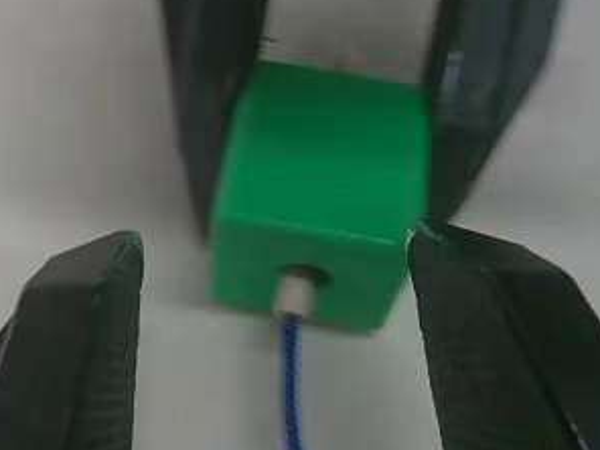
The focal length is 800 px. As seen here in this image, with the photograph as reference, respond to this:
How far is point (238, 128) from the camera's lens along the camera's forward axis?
11.7 centimetres

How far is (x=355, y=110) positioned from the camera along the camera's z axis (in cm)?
12.0

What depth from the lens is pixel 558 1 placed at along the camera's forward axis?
120 mm

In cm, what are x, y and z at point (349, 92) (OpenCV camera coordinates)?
(0.7, -2.0, 12.1)

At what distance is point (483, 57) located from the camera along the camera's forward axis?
118 millimetres

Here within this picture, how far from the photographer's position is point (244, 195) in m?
0.111

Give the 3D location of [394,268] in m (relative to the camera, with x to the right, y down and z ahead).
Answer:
(0.013, 0.006, 0.114)

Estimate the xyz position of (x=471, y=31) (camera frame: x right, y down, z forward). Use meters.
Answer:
(0.025, -0.028, 0.118)

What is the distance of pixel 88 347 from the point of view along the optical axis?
0.221 feet

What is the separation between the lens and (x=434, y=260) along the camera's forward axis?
9.2 centimetres

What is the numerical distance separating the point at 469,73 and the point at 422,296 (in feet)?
0.126

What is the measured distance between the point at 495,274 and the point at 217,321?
2.39 inches

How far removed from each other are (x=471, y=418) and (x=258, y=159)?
4.9 cm

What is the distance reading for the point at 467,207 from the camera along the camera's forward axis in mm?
145

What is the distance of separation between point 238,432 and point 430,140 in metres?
0.052

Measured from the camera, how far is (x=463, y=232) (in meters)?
0.098
